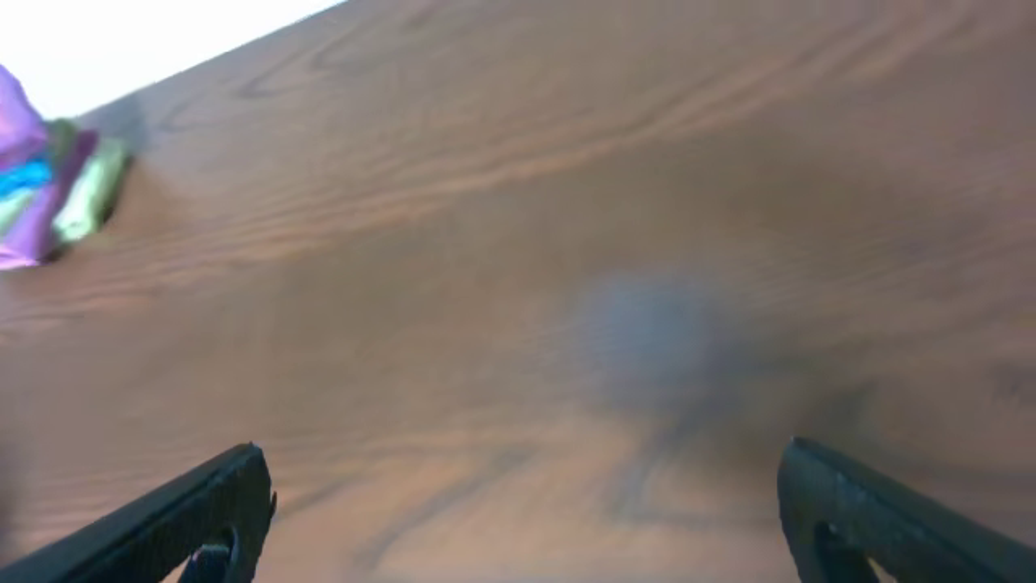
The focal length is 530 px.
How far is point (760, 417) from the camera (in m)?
0.241
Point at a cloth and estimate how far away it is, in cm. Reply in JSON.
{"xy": [81, 217], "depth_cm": 50.1}
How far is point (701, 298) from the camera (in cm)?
27.8
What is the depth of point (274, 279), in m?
0.395
